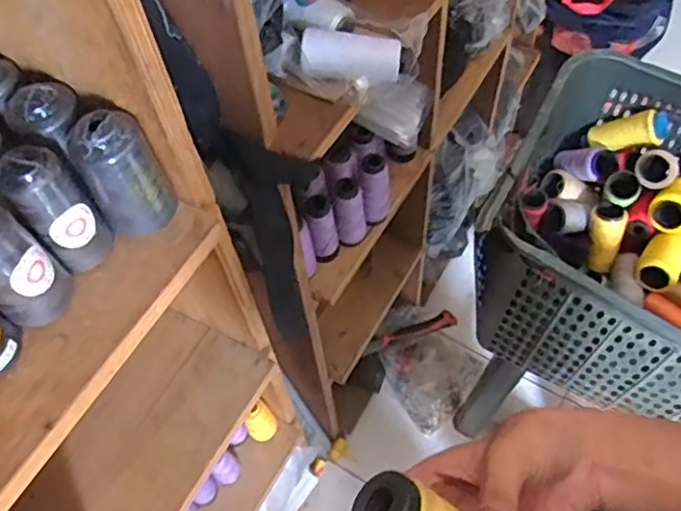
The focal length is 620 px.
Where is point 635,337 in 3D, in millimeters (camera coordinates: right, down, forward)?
(353, 98, 735)

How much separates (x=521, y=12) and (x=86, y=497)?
1014mm

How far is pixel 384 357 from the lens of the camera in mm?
1419

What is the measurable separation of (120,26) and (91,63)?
0.064 m

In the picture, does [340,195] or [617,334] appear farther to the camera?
[340,195]

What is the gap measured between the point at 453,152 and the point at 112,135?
33.44 inches

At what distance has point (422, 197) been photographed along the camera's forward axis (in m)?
1.177

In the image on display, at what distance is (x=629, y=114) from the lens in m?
0.933

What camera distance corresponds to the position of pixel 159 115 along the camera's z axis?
461 mm

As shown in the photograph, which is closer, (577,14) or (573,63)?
(573,63)

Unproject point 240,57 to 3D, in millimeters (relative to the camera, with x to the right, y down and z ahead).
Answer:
(-82, -164, 518)

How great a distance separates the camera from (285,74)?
0.660 metres

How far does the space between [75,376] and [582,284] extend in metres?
0.547

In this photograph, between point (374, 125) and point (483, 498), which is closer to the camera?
point (483, 498)

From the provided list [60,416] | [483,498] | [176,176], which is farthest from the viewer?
[176,176]

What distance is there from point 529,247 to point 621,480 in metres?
0.419

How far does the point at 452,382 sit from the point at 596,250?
1.961ft

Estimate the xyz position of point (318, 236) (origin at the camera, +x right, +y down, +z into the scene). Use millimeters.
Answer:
(-29, -26, 840)

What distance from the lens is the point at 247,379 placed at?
785 mm

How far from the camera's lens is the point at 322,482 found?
4.467 feet

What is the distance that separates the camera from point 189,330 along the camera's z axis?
0.833m

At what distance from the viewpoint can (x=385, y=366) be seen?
1420mm

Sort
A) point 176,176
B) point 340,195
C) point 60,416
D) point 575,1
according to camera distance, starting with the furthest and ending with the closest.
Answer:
point 575,1, point 340,195, point 176,176, point 60,416
